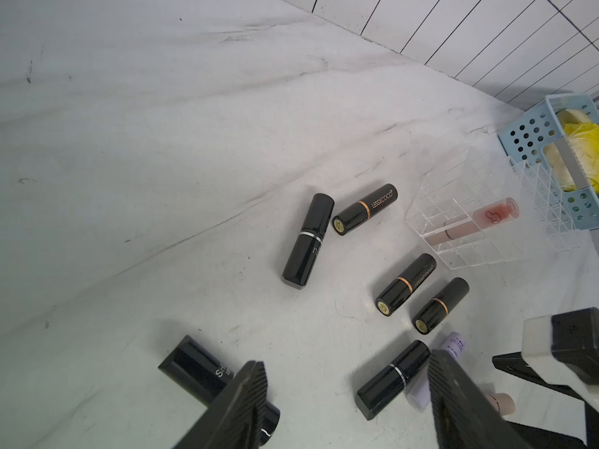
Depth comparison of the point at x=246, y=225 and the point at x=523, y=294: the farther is the point at x=523, y=294.
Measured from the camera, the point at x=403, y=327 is 22.9 centimetres away.
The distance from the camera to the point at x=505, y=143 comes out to 40.2 centimetres.
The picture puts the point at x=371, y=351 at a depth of 21.0 centimetres.
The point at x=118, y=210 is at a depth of 17.7 centimetres.
